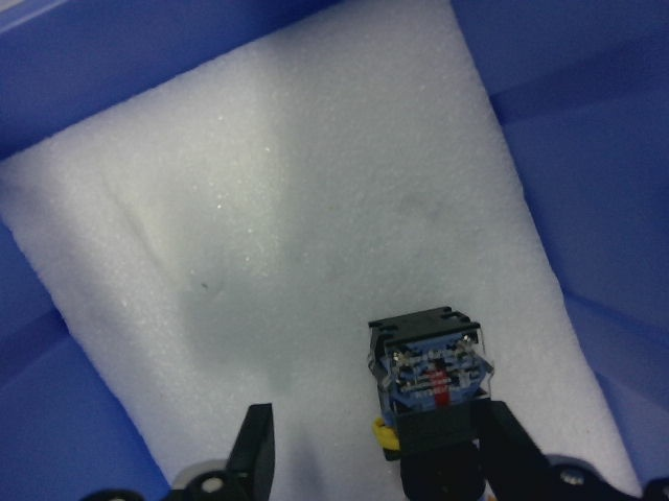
> Could you estimate how far point (318, 138) is from the camera? [m] Leave out the unit.
0.176
> What's the z-distance of point (79, 410) from the camera? [m] Leave out the unit.
0.159
> If I'm looking through this camera, how far away is point (477, 447)? [m] Leave out the unit.
0.162
> What is the depth value of point (308, 384)? [m] Leave out the unit.
0.186
